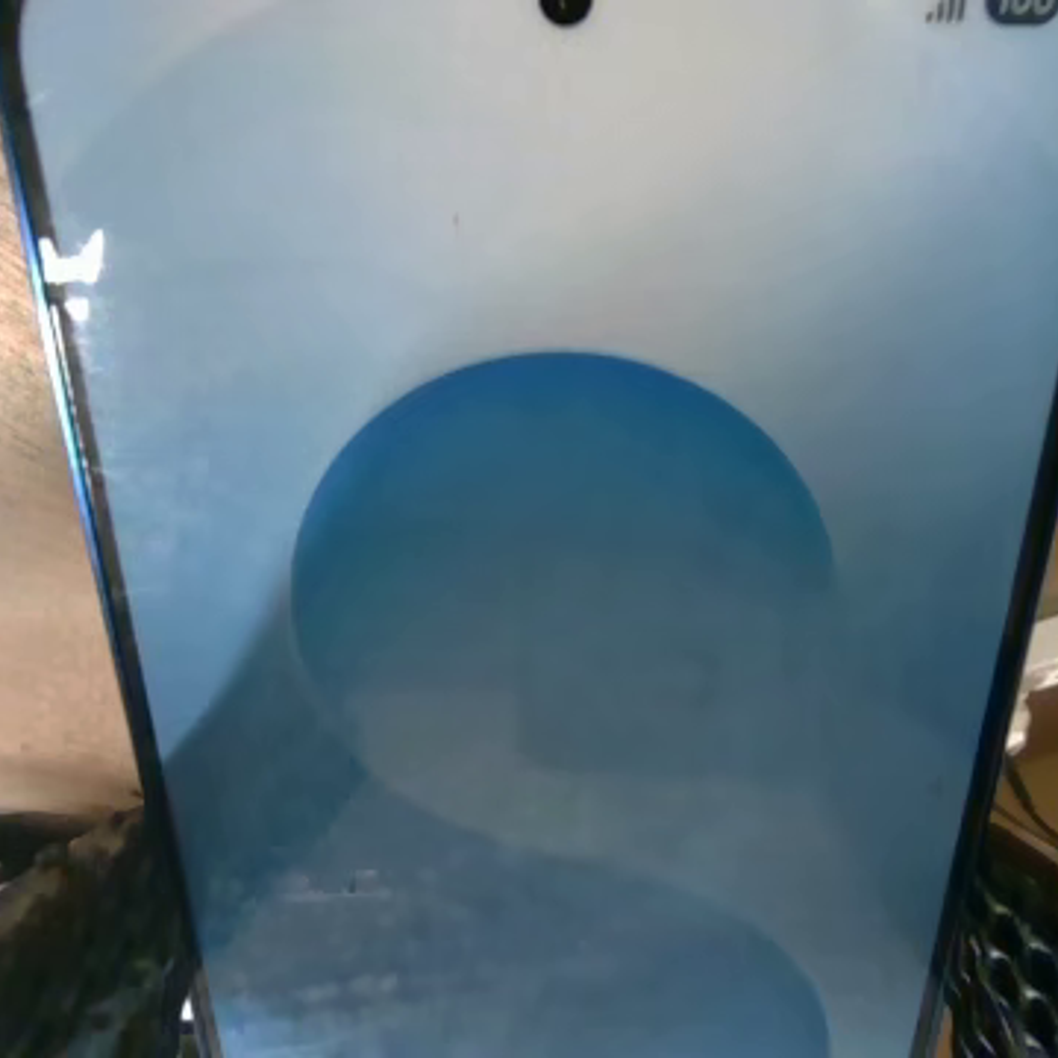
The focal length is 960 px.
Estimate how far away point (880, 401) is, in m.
0.074
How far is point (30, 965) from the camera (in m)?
0.069
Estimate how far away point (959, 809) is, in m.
0.087
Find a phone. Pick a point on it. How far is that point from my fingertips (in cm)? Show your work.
Where the fingertips would meet: at (577, 868), depth: about 9.5 cm
Phone: at (568, 298), depth: about 7.2 cm
Ahead = object depth - fingertip depth = 7.2 - 9.5 = -2.3 cm
Right of the fingertips: about 0.0 cm
Down from the fingertips: about -5.1 cm
Total distance = sqrt(ahead^2 + right^2 + down^2) = sqrt((-2.3)^2 + 0.0^2 + (-5.1)^2) = 5.6 cm
